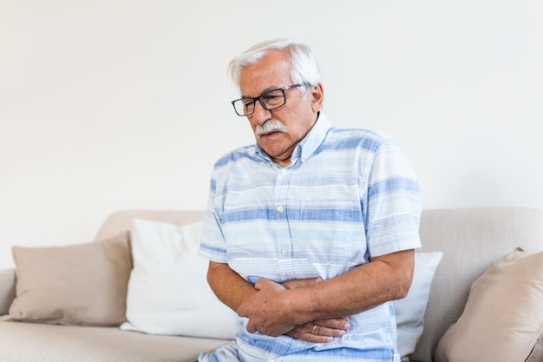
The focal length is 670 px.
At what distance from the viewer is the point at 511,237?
2.04 metres

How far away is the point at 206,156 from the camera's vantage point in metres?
2.93

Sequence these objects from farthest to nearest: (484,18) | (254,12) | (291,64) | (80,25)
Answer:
(80,25) → (254,12) → (484,18) → (291,64)

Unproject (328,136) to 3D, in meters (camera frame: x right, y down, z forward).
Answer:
(0.15, -0.11, 1.70)

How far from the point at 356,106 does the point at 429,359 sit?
98 centimetres

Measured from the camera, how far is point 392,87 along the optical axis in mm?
2457

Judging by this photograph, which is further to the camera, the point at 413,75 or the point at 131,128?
the point at 131,128

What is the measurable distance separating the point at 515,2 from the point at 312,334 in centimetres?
139

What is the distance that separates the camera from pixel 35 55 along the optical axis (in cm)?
354

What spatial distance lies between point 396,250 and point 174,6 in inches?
77.3

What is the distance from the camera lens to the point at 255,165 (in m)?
1.79

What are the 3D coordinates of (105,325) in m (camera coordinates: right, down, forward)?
(-0.63, 0.55, 2.53)

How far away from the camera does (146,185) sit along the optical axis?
10.3 feet

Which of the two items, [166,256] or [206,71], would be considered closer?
[166,256]

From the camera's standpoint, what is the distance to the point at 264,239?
5.49 feet

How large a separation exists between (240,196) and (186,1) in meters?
1.53

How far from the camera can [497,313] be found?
1711 millimetres

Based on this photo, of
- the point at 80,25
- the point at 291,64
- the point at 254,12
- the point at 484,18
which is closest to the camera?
the point at 291,64

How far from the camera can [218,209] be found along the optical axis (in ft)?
6.04

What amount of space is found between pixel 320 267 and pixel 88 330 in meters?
1.16

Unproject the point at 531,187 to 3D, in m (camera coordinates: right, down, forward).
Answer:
(0.87, 0.02, 2.23)

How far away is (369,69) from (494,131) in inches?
20.5
